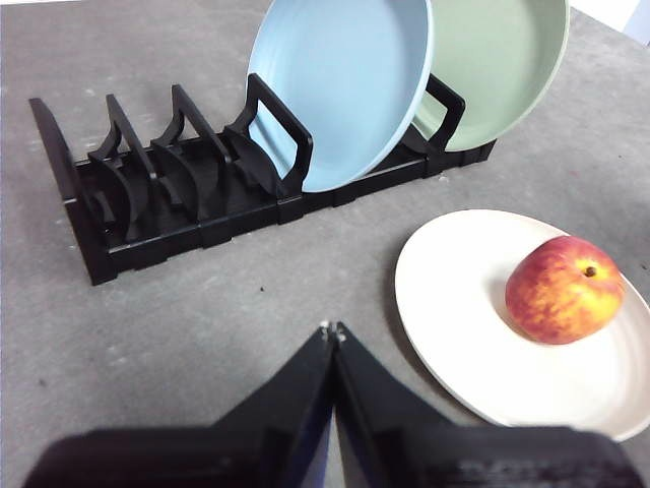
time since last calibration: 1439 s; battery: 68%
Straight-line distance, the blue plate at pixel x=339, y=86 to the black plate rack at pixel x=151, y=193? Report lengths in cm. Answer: Looks like 19 cm.
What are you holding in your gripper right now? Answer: I'm not holding anything in my gripper.
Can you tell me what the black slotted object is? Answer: A plate rack
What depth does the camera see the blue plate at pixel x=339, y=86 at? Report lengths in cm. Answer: Estimated at 40 cm.
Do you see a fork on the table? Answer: No, I don't see a fork on the table.
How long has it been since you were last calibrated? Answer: It has been 1439 seconds since my last calibration.
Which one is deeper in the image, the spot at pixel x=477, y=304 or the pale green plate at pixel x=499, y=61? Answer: The farther one is the pale green plate.
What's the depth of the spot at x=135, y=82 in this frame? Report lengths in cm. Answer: That's 52 cm.
